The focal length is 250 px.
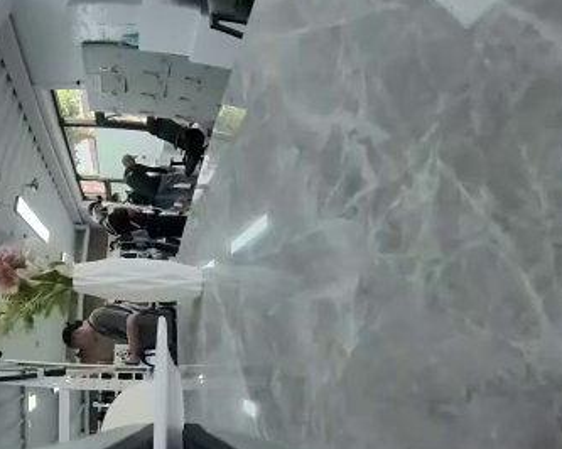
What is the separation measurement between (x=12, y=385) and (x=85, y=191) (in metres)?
3.485

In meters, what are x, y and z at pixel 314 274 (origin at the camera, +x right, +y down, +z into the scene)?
(0.022, 0.031, 0.168)

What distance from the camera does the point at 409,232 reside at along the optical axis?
0.118 metres

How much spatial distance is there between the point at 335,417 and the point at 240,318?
0.501ft

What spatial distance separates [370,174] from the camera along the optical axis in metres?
0.144

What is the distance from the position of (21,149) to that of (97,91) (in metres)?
1.295

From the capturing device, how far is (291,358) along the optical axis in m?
0.167

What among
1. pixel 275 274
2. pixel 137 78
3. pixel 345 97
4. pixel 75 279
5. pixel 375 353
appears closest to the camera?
pixel 375 353

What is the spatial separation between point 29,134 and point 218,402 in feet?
13.664

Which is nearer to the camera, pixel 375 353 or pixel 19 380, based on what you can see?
pixel 375 353

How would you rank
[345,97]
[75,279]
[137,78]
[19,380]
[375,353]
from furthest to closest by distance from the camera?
[137,78]
[19,380]
[75,279]
[345,97]
[375,353]

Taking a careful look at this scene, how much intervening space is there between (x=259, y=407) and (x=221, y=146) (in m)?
0.364

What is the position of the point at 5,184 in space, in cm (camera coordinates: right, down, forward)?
(-300.1, -74.4, 190.7)

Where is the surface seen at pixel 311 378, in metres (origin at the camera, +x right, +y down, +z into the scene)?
(0.024, 0.091, 0.144)

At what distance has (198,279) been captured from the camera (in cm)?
38.3

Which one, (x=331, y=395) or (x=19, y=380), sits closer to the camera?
(x=331, y=395)

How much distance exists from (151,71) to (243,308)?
307.0cm

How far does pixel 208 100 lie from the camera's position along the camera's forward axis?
2993mm

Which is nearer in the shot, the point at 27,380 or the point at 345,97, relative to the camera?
the point at 345,97

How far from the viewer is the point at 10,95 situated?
1886 mm

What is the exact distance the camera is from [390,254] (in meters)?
0.124

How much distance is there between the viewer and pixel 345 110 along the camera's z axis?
0.167m

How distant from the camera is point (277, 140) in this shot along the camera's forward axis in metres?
0.240
